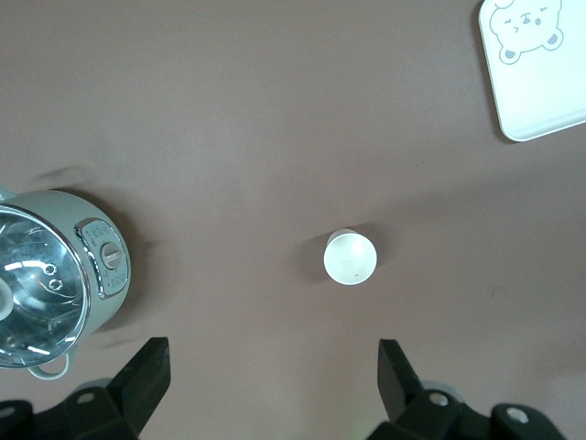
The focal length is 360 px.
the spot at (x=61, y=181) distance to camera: 59.3 centimeters.
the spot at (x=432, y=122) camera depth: 55.3 centimeters.
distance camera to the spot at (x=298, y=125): 56.1 centimeters.
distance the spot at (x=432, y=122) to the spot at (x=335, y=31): 20.3 centimeters.
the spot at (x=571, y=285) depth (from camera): 59.7 centimeters.
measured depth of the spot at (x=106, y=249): 52.4 centimeters.
